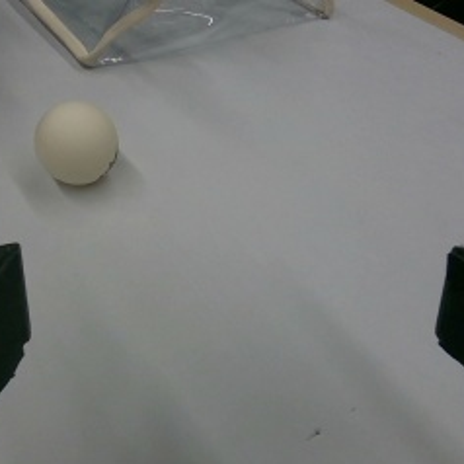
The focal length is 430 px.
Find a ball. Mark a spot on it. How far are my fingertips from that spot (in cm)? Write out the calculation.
Where the fingertips would meet: at (229, 258), depth ≈ 11.2 cm
Ball: at (77, 143), depth ≈ 19.3 cm
Ahead = object depth − fingertip depth = 19.3 − 11.2 = 8.1 cm
Right of the fingertips ≈ -6.3 cm
Down from the fingertips ≈ -4.8 cm
Distance = √(ahead² + right² + down²) = √(8.1² + (-6.3)² + (-4.8)²) = 11.3 cm
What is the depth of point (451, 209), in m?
0.237
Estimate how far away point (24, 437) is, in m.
0.140
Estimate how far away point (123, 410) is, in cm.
14.9
